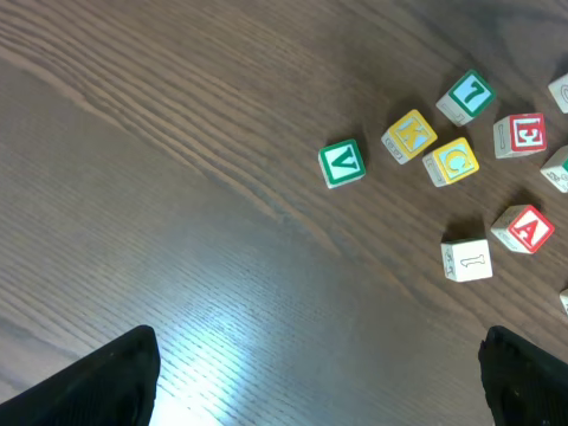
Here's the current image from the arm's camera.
Q: Estimate the real-world distance between the spot at (363,212) and the cube at pixel (524,227). In centimetres, please. No need to be exact.
A: about 13 centimetres
Q: Tell me if the spot at (363,212) is beyond 20 centimetres from the camera.
A: yep
Q: How far into the scene is the cube at pixel (524,227), counting from the camera in centimetres? No need to be exact.
A: about 29 centimetres
Q: Is the spot at (563,344) farther from the camera than the spot at (514,380)?
A: yep
Q: Camera-to-spot at (33,115) range in centimetres? No need to be exact.
A: about 35 centimetres
Q: Is distance camera to the spot at (175,142) smaller than 60 centimetres?
A: yep
Q: The spot at (514,380) and the spot at (424,18): distance in centimetres? No need to be exact.
A: about 34 centimetres
Q: Distance of the spot at (258,109) from the lens in centimetres? No need to be exact.
A: about 34 centimetres
